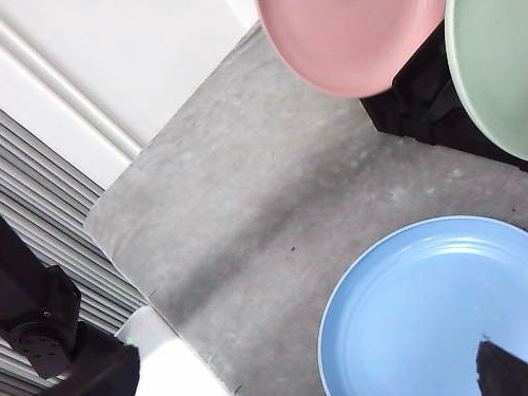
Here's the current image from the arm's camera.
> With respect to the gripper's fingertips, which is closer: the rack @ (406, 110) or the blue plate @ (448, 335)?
the blue plate
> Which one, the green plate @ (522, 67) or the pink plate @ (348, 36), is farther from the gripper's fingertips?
the pink plate
